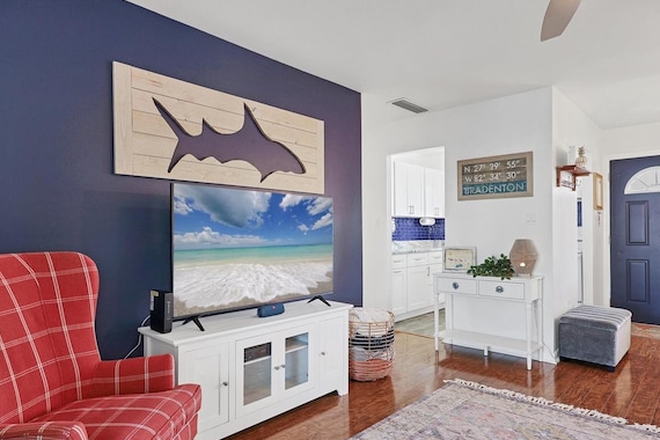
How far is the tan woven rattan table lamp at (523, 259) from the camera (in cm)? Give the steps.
Opposite edges: (523, 238), (523, 275)
Actual span ≈ 33.4 cm
Apparent span = 275 - 238 = 37 px
Focal length ≈ 430 px
Distance = focal length × actual span / apparent span = 430 × 33.4 / 37 = 388.2 cm
